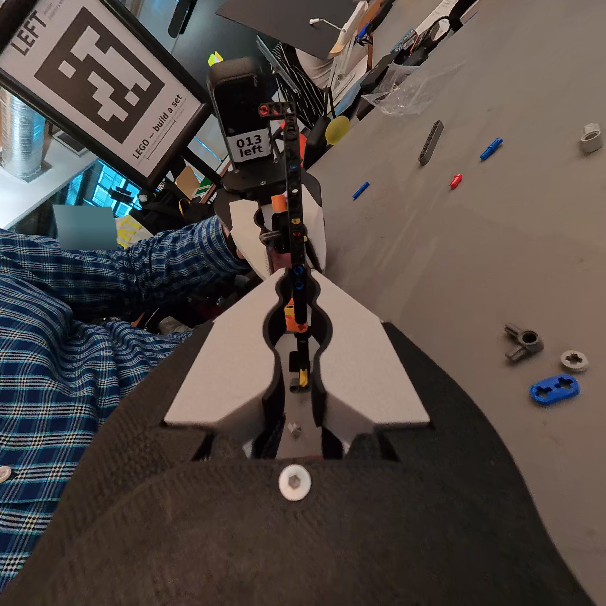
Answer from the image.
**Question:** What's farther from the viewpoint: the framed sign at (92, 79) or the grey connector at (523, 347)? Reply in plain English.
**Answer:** Probably the framed sign.

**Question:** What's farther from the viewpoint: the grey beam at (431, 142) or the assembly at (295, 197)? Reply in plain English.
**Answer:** Probably the grey beam.

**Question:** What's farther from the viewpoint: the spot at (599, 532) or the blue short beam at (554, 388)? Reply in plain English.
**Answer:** Probably the blue short beam at (554, 388).

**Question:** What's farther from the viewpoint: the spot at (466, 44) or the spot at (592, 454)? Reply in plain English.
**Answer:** Probably the spot at (466, 44).

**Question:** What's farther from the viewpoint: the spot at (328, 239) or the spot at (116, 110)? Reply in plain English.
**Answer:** Probably the spot at (116, 110).

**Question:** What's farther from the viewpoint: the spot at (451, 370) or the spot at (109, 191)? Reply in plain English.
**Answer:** Probably the spot at (109, 191).

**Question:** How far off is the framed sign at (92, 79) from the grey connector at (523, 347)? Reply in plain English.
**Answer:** Close to 74.9 centimeters.

